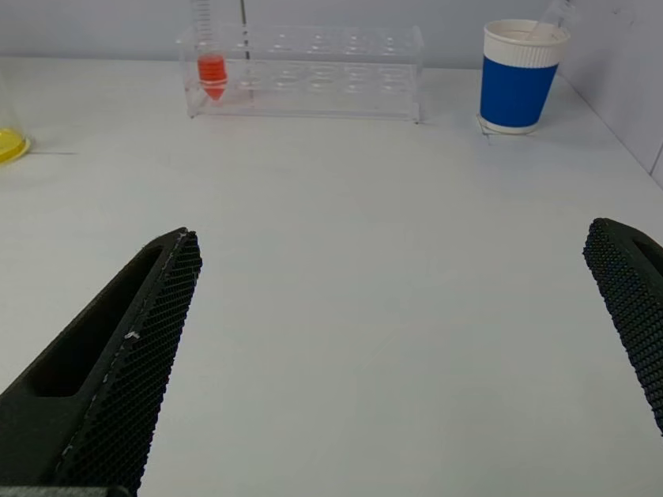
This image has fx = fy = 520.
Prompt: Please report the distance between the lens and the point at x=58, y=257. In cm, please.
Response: 35.0 centimeters, roughly.

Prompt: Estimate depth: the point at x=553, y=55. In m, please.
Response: Maybe 0.451 meters.

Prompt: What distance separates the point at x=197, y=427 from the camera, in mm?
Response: The depth is 245 millimeters.

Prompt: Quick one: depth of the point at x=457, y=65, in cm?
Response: 67.4 centimeters or so.

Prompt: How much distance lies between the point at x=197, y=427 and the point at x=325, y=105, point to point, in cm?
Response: Roughly 38.3 centimeters.

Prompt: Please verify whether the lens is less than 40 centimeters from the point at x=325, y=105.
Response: No.

